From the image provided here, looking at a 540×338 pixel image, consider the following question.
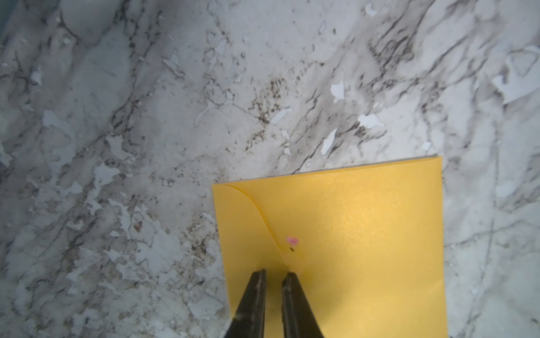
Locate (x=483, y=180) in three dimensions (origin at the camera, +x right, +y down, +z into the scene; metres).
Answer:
(0.097, 0.003, 0.087)

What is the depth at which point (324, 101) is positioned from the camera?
0.086 m

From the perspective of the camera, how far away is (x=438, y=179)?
8.7 cm

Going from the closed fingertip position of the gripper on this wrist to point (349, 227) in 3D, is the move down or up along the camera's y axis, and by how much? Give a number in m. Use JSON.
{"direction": "up", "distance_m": 0.027}

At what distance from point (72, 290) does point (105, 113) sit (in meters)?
0.091

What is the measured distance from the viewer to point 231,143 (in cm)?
8.9

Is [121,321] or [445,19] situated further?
[121,321]

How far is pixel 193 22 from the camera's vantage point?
0.277 ft

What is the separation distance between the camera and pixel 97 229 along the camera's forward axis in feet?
0.317

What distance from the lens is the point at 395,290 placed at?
0.093 metres

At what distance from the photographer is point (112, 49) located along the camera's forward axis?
8.7cm

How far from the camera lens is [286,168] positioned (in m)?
0.090

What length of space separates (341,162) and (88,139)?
0.122 metres

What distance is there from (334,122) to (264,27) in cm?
5.0

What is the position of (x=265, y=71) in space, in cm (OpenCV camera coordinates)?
(-0.3, -4.3, 8.5)

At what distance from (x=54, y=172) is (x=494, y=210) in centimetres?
21.3

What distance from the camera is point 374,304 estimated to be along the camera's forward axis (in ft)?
0.305

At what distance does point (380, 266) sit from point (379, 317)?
26 millimetres

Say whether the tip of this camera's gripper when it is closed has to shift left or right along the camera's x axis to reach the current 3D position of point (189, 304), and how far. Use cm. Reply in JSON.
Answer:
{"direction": "left", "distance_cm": 4.4}

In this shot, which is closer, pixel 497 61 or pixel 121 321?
pixel 497 61

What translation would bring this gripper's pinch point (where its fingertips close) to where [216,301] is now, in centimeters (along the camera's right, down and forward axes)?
(-2.9, 1.2, 0.3)

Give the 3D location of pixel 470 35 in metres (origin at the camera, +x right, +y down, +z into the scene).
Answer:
(0.085, -0.055, 0.081)

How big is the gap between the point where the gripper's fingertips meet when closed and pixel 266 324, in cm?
2.2

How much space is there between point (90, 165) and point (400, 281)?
0.161m
